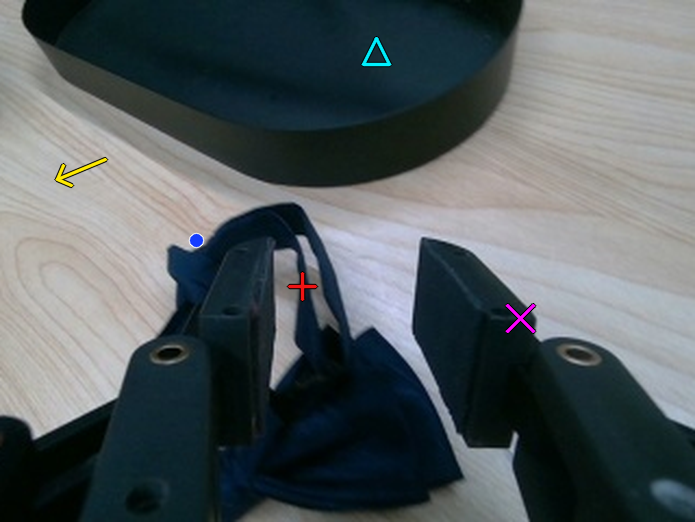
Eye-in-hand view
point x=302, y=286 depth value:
15.9 cm
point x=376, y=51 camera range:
23.2 cm
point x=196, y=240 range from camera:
18.1 cm
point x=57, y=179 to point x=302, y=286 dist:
14.3 cm
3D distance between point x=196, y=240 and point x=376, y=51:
13.0 cm
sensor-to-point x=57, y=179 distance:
21.4 cm
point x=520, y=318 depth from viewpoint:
7.4 cm
